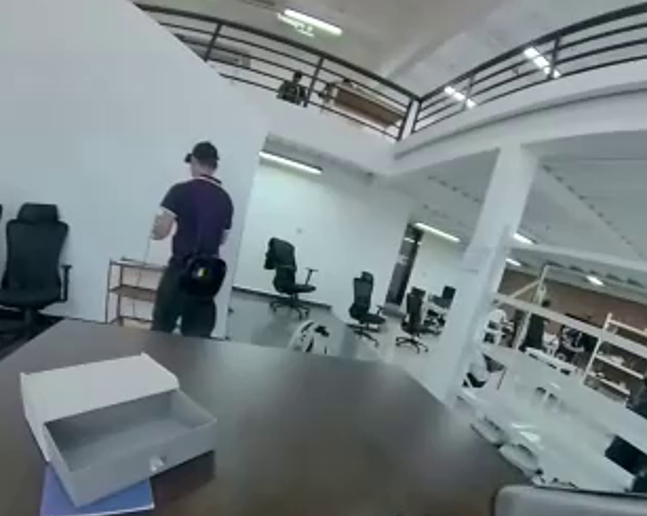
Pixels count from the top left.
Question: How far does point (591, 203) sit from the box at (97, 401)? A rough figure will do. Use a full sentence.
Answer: In the real scene, the box at (97, 401) and point (591, 203) are separated by 470 centimetres, point to point.

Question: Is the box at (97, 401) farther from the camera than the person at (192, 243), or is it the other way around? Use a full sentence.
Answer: Comparing the person at (192, 243) and the box at (97, 401), the more distant object is the person.

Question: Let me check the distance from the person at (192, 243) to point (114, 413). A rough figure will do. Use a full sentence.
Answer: Measured in 3D, the distance from the person at (192, 243) to point (114, 413) is 185 centimetres.

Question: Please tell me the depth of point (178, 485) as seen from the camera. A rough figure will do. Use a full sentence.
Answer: Point (178, 485) appears at a camera distance of 39 centimetres.

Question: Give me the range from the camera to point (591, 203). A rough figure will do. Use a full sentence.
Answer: From the lens, point (591, 203) is about 325 centimetres away.

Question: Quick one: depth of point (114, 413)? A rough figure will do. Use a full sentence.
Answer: In this image, the depth of point (114, 413) is roughly 46 centimetres.

